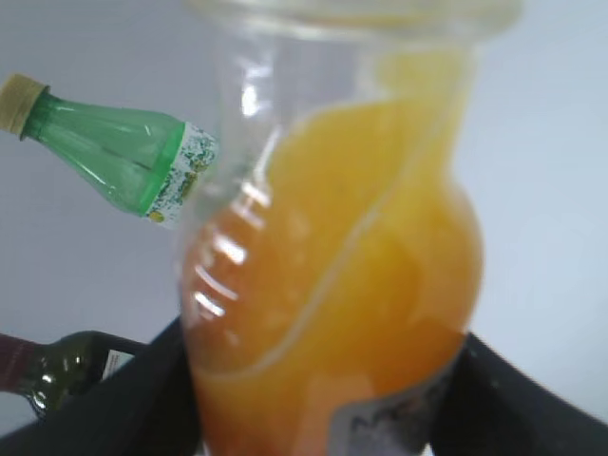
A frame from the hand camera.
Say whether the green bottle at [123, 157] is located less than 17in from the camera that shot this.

Yes

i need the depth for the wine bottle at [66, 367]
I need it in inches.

Approximately 10.6in

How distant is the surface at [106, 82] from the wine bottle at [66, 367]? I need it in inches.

Approximately 8.3in

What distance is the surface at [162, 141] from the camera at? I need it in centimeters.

Approximately 25.1cm

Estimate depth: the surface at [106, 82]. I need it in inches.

Approximately 14.3in

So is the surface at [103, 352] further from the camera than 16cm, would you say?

Yes

